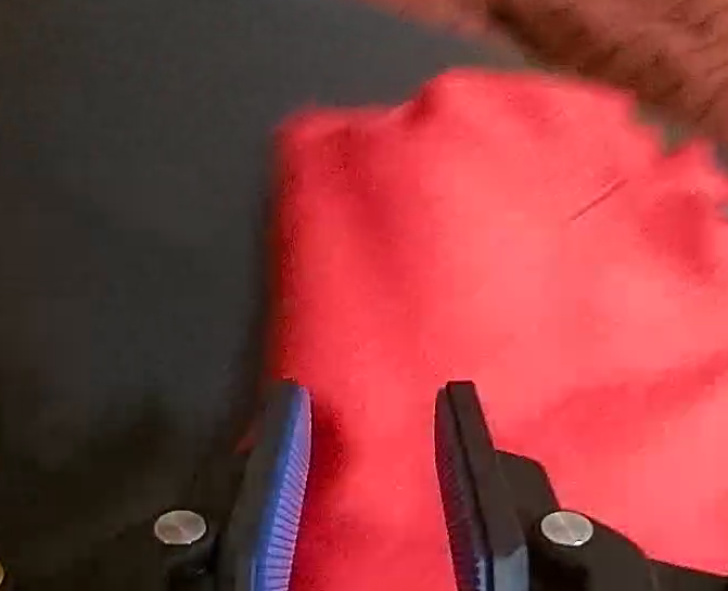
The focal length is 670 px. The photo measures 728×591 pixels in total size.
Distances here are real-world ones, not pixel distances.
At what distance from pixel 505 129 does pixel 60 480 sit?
0.661 feet

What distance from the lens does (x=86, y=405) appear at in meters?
0.181

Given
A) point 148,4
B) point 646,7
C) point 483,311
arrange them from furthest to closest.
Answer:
point 646,7 > point 148,4 > point 483,311

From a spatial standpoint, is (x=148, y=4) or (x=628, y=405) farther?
(x=148, y=4)

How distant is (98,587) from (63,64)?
0.261 m

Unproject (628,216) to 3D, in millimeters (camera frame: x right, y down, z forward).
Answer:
(107, -30, 255)

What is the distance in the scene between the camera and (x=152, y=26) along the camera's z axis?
296 millimetres

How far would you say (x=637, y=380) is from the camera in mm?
198

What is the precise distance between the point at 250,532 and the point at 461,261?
0.126 m

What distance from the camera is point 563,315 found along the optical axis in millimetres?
203

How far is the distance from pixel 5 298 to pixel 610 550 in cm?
18.9

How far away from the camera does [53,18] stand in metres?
0.284

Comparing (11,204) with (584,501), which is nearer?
(584,501)

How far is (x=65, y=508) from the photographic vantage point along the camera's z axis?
16.1cm

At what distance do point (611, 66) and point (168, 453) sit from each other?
479 millimetres

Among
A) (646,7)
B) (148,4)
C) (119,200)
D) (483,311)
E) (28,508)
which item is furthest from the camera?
(646,7)

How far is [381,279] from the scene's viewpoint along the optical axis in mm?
189

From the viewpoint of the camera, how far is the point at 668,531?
0.549 ft

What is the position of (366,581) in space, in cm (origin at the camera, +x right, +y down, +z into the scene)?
(0.0, 6.9, 15.1)

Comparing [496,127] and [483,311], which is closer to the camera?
[483,311]

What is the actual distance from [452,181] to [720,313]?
121mm

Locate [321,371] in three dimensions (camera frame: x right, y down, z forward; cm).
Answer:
(-1.1, 2.0, 17.2)

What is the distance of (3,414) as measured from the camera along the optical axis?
0.562ft
